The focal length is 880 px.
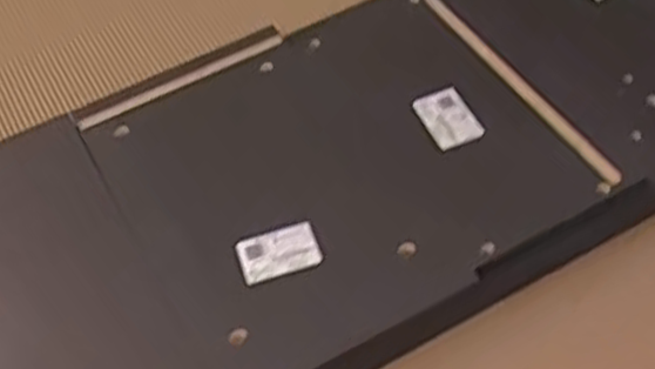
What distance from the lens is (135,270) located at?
26.87 inches

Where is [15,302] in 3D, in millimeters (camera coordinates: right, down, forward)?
(-242, 92, 674)

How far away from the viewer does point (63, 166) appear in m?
0.755

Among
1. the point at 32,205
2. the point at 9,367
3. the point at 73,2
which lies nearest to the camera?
the point at 9,367

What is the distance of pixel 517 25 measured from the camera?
89.2 centimetres

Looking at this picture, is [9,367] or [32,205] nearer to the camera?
[9,367]

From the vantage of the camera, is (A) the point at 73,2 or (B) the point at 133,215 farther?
(A) the point at 73,2

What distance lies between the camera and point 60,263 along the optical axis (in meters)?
0.690

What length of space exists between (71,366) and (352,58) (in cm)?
35.2

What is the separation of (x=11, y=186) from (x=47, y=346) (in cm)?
16.1

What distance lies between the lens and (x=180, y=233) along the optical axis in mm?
698

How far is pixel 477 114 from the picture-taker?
76.3cm

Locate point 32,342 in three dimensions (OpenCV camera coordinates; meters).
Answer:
(-0.224, 0.120, 0.658)

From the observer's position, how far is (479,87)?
780 millimetres

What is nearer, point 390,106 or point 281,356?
point 281,356

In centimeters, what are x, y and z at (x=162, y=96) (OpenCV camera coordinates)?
(-15.2, -8.1, 80.9)

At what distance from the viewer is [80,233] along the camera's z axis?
0.707 m

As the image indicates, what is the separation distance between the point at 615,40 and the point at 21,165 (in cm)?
56.5

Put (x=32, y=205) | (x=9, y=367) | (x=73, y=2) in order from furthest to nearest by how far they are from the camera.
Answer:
1. (x=73, y=2)
2. (x=32, y=205)
3. (x=9, y=367)

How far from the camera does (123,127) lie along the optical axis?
777 millimetres

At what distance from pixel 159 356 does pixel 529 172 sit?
0.335 meters

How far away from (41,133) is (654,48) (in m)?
0.577

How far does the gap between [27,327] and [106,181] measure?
0.142 m
